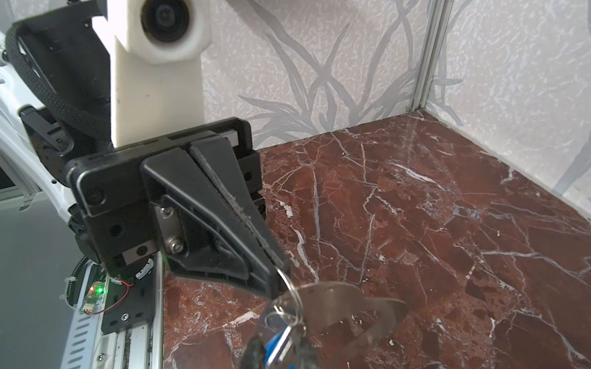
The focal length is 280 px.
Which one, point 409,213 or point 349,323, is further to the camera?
point 409,213

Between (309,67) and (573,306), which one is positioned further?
(309,67)

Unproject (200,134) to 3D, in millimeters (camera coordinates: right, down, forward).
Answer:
(-53, -26, 153)

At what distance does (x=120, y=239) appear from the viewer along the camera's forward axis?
0.140 m

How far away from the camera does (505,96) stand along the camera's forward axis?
639 millimetres

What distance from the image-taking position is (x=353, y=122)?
843 mm

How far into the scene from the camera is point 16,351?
361 millimetres

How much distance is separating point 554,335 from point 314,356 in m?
0.452

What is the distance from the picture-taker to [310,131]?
80.8cm

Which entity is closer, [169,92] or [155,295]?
[169,92]

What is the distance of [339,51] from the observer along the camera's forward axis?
70.7 centimetres

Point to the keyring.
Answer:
[344, 301]

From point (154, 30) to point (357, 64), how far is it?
707mm

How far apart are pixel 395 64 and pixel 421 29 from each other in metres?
0.093

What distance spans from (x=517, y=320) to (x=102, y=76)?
0.520 metres

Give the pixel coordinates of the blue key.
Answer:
(278, 363)

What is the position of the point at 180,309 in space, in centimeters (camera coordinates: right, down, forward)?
(-17.1, 17.4, 40.6)

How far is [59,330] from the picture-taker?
382 mm

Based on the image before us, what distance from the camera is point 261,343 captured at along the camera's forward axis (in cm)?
8.8
